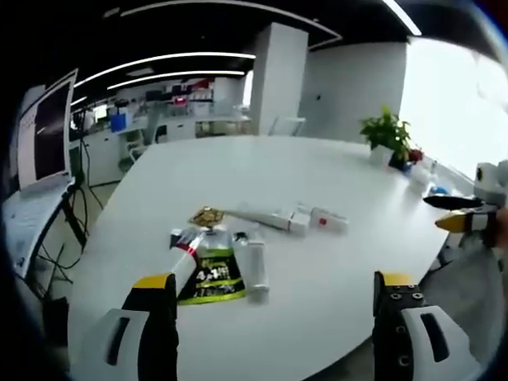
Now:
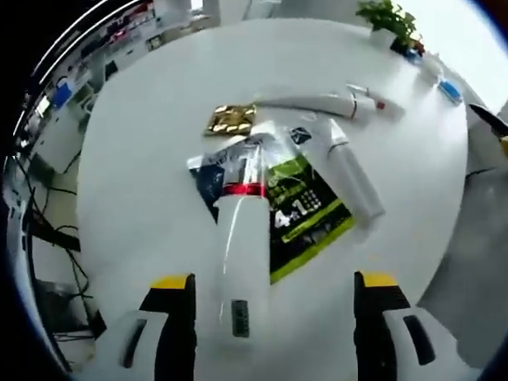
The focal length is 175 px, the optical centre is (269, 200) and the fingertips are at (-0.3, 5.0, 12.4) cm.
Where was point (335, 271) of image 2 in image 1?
[214, 317]
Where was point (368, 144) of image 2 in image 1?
[292, 251]
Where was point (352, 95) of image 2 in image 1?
[291, 214]
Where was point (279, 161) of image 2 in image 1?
[219, 247]
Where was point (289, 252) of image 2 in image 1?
[194, 293]
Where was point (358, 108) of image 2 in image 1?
[292, 224]
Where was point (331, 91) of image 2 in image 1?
[275, 211]
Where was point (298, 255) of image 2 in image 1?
[198, 297]
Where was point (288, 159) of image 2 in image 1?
[224, 247]
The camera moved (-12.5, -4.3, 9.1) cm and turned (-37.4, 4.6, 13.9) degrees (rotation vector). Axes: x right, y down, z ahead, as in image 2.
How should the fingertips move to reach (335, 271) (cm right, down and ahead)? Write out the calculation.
In image 1: (214, 317)
Lens distortion: too large to triangulate
Estimated depth ≈ 15.0 cm
Right of the camera ≈ 6.4 cm
Down from the camera ≈ 6.9 cm
Offset = (right, down, depth) − fingertips = (6.4, 6.9, 15.0) − (-0.3, 5.0, 12.4) = (6.7, 1.9, 2.6) cm
Between the fingers? no
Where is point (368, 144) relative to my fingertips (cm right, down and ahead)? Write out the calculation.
In image 1: (292, 251)
Lens distortion: too large to triangulate
Estimated depth ≈ 20.8 cm
Right of the camera ≈ 13.9 cm
Down from the camera ≈ -7.8 cm
Offset = (right, down, depth) − fingertips = (13.9, -7.8, 20.8) − (-0.3, 5.0, 12.4) = (14.2, -12.8, 8.4) cm
Between the fingers? no
